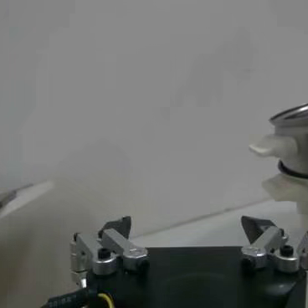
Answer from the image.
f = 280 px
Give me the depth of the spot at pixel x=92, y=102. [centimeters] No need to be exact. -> Close to 71 centimeters.
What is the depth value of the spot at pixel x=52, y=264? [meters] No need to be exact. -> The depth is 0.78 meters.
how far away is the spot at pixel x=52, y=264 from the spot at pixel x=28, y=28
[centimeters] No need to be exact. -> ~63 centimeters
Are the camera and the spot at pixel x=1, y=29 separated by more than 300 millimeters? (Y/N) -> Y
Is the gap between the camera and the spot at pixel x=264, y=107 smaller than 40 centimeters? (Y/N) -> N
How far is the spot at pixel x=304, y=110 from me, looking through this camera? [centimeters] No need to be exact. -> The depth is 46 centimeters.
